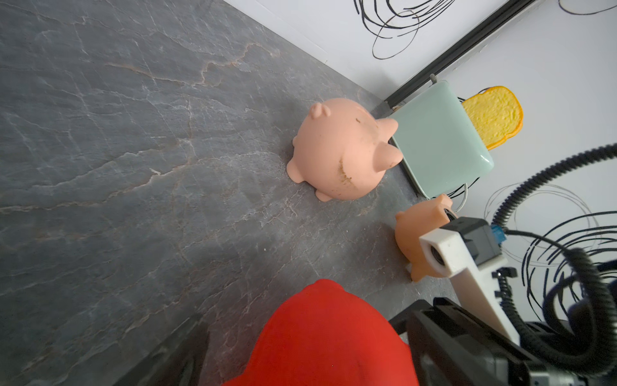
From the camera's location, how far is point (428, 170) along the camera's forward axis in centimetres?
51.6

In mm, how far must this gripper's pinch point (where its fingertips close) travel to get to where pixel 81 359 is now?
118

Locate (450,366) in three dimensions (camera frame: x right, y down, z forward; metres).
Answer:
(0.045, 0.049, 0.067)

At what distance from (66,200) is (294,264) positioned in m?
0.172

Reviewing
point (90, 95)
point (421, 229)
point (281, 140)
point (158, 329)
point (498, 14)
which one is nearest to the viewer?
point (158, 329)

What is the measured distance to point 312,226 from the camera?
258mm

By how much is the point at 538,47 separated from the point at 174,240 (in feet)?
2.807

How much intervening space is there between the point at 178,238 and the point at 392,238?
337mm

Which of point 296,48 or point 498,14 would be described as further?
point 498,14

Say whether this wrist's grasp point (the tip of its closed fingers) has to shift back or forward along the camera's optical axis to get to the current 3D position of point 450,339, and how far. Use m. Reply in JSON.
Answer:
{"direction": "back", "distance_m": 0.021}

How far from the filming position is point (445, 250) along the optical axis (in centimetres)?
17.2

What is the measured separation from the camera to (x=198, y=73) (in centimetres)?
23.1

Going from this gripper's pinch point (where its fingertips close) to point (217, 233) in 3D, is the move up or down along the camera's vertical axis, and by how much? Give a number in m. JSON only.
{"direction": "up", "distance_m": 0.021}

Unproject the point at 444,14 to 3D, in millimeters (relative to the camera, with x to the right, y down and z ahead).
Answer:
(336, -412, 526)

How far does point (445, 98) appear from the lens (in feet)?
1.531

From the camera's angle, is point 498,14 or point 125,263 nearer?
point 125,263

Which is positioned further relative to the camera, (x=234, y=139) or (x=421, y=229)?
(x=421, y=229)

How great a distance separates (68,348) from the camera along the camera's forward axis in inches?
4.24

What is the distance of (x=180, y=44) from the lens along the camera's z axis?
229 mm

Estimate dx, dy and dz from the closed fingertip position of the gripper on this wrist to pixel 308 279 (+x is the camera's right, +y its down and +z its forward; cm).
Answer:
(0.2, 3.2, 13.0)

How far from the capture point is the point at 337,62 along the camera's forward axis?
0.542 m

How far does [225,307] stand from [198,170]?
0.357 feet

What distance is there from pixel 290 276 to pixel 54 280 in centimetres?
15.7

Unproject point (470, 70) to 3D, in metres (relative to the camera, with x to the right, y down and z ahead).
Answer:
(0.475, -0.337, 0.624)

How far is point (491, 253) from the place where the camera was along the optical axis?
171 mm

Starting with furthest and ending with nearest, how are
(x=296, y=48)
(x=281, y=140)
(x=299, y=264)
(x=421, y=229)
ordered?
1. (x=296, y=48)
2. (x=421, y=229)
3. (x=281, y=140)
4. (x=299, y=264)

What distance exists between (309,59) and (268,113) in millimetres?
226
